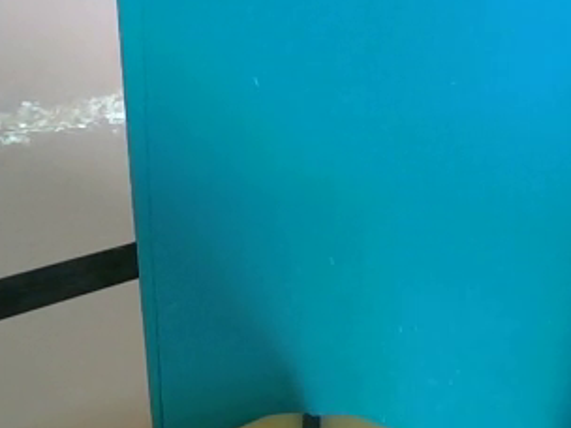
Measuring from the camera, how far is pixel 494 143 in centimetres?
11.6

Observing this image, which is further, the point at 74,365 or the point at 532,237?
the point at 532,237

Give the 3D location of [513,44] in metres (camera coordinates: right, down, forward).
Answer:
(0.037, -0.027, 0.117)

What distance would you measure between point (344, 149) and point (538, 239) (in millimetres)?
48

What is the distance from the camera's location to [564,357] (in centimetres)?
13.5

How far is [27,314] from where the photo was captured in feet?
0.244

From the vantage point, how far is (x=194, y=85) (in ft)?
0.269

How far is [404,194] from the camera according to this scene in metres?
0.104

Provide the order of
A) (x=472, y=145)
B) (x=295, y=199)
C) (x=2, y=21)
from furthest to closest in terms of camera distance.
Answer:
(x=472, y=145)
(x=295, y=199)
(x=2, y=21)

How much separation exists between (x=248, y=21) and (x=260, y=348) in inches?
1.54

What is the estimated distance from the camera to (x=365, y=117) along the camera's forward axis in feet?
0.322

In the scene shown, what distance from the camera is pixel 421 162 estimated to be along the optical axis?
106mm

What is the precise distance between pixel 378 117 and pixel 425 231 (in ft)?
0.064

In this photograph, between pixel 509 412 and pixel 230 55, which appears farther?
pixel 509 412

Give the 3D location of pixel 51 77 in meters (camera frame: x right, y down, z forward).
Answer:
(-0.023, -0.013, 0.073)

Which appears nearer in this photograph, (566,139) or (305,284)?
(305,284)

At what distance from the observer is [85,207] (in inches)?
3.03

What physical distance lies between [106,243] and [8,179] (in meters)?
0.012

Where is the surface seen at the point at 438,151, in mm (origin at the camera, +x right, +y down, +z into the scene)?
(22, -9, 108)

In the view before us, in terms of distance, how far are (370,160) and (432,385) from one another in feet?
0.121

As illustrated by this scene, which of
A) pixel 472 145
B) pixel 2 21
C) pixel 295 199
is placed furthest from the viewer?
pixel 472 145

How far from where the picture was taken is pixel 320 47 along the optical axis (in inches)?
3.63

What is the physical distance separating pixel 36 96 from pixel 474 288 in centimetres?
7.3
